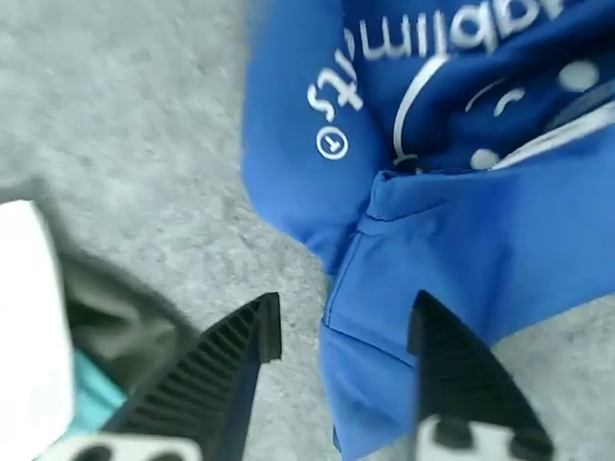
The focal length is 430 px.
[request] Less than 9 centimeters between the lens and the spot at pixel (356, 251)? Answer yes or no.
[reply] no
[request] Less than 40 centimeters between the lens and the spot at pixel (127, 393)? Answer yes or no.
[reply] yes
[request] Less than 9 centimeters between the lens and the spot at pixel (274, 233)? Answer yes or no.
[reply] no
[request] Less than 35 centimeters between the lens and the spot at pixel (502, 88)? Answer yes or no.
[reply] yes
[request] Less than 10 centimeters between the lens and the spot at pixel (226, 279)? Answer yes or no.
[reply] no
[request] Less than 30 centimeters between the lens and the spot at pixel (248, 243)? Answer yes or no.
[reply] yes
